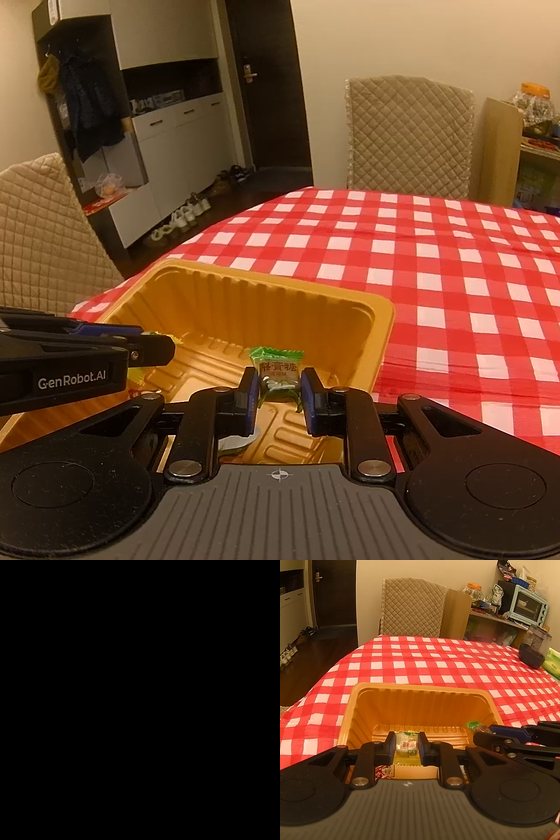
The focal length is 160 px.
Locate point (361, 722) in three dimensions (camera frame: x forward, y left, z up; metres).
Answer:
(0.203, 0.077, -0.030)

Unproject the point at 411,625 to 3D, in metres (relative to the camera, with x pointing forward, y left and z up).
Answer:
(1.024, 0.053, 0.511)

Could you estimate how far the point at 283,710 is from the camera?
0.59 meters

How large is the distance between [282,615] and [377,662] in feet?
7.35

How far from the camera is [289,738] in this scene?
197mm

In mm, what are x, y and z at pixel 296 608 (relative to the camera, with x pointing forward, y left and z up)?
(1614, 1890, 1431)

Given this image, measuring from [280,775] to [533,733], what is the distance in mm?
213

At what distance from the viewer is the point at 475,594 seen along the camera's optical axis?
95.7 centimetres

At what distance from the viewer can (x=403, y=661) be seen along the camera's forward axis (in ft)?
1.30

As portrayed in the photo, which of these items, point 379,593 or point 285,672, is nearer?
point 379,593

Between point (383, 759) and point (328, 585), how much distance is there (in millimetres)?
3094

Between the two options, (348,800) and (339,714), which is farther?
(339,714)

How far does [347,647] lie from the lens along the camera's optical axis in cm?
190.2

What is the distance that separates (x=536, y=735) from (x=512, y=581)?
134.0 centimetres

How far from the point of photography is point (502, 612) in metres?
1.05

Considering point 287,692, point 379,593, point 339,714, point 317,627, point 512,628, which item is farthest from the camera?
point 317,627

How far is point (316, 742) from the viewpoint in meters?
0.20

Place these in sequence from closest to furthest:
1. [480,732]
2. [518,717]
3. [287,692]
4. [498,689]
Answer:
[480,732] < [518,717] < [498,689] < [287,692]

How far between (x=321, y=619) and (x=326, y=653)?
1211 millimetres

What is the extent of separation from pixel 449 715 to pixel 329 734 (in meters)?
0.19

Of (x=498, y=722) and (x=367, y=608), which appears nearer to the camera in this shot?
(x=498, y=722)

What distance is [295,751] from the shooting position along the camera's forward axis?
0.611 feet

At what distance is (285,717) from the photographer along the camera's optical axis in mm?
231
